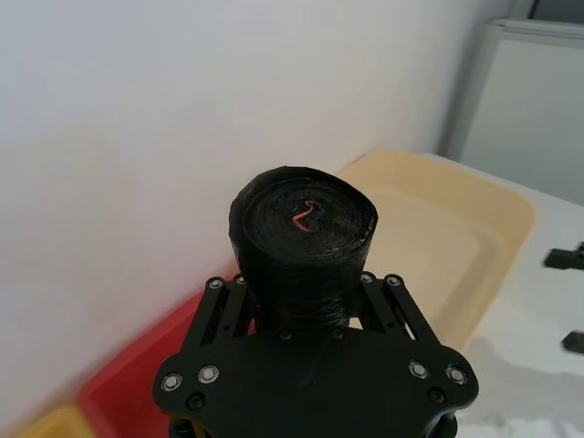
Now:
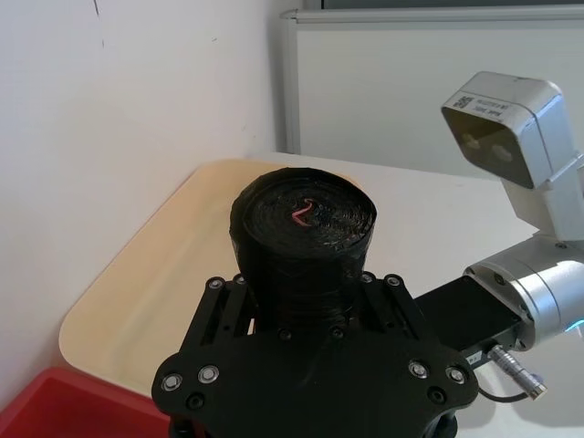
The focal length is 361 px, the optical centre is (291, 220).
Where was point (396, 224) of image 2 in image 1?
hidden
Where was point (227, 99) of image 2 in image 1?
[412, 95]
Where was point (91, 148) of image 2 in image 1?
[304, 114]
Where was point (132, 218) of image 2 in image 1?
hidden
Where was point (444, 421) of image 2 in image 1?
on the gripper
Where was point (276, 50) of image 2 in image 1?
[469, 56]
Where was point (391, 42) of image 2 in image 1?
out of view
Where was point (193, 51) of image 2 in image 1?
[402, 45]
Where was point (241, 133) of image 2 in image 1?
[412, 131]
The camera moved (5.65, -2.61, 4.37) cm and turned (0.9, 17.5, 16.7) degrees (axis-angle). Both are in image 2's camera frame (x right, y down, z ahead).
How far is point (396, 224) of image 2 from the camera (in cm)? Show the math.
Same point in image 1: hidden, so can't triangulate
Depth by eye ≈ 57.3 cm
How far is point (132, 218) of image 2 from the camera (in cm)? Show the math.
Same point in image 1: hidden, so can't triangulate
Depth by eye ≈ 43.9 cm
